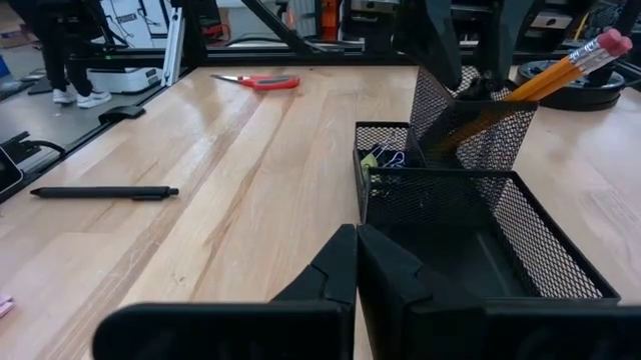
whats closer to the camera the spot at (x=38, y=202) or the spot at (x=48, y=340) the spot at (x=48, y=340)
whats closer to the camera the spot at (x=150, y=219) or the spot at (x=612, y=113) the spot at (x=150, y=219)
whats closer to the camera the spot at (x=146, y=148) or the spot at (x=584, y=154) the spot at (x=584, y=154)
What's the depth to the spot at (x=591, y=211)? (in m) approximately 0.257m
